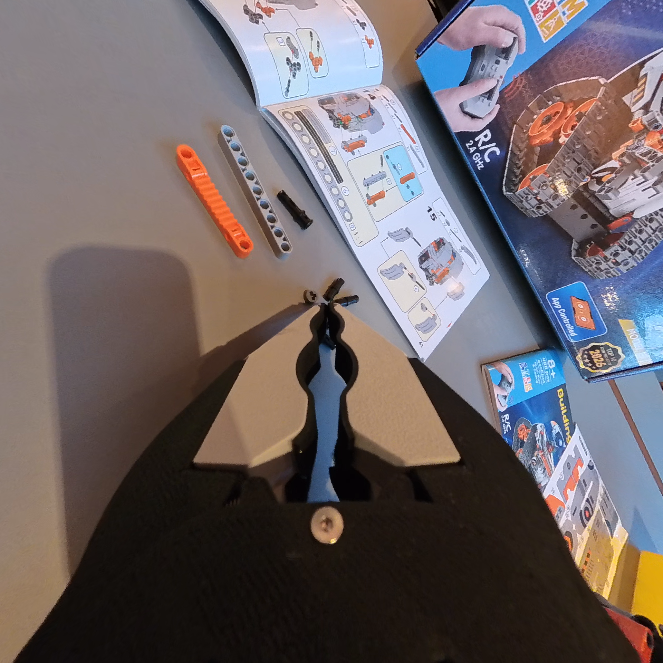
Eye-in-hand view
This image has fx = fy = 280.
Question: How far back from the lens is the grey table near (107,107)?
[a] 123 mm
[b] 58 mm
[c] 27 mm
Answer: [a] 123 mm

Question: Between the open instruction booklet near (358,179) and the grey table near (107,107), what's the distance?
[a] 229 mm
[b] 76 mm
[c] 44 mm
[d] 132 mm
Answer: [d] 132 mm

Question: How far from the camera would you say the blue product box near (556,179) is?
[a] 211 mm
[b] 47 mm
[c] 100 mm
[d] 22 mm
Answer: [a] 211 mm

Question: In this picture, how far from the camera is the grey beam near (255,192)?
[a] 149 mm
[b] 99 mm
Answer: [a] 149 mm

